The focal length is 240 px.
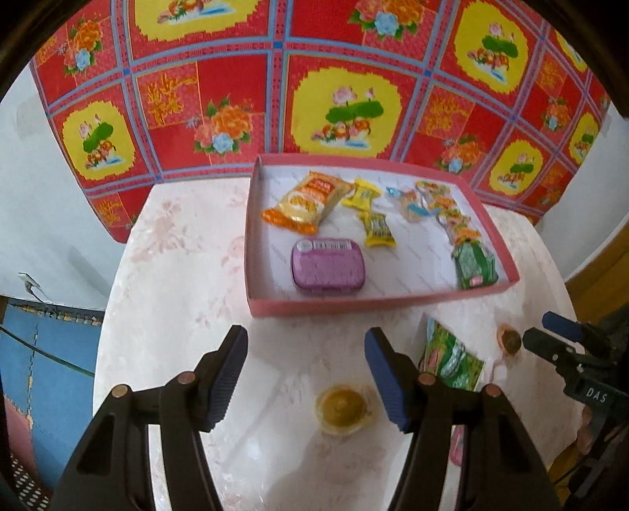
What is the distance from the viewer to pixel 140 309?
0.17m

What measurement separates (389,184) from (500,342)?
230mm

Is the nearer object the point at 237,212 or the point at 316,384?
the point at 316,384

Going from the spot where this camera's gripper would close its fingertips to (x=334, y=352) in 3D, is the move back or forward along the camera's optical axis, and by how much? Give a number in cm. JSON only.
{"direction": "forward", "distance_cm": 3.8}

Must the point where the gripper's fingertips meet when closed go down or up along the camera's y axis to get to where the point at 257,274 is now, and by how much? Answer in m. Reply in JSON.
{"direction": "up", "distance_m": 0.030}

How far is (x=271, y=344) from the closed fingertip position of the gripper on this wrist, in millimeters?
48

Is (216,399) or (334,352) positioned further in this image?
(334,352)

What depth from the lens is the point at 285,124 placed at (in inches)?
8.53

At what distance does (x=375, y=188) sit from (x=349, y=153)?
51 millimetres

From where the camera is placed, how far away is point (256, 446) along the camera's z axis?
126 millimetres

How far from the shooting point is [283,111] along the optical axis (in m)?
0.20

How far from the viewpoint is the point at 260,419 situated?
137 millimetres

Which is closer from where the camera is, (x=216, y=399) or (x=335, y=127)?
(x=216, y=399)

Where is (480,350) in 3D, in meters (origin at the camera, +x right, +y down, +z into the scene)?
(0.167, 0.079, 0.174)

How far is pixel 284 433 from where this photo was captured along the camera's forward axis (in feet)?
0.44

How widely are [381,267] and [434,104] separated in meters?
0.19

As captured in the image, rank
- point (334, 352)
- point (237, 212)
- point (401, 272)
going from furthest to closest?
point (237, 212) > point (401, 272) > point (334, 352)

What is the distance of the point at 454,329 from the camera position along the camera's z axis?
0.610ft

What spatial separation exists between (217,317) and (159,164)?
201mm

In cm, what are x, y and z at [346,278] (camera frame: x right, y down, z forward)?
(3.2, 0.8, 18.2)

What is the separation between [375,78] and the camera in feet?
0.57

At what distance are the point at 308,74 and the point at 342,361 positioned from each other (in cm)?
24.8

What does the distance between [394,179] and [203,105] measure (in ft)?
0.79

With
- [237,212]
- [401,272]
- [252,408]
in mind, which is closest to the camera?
[252,408]

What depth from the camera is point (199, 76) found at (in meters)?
0.15

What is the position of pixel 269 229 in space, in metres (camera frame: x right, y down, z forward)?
(-0.033, -0.035, 0.221)

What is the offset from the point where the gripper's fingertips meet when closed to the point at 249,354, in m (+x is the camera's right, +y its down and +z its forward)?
(-0.039, 0.027, 0.030)
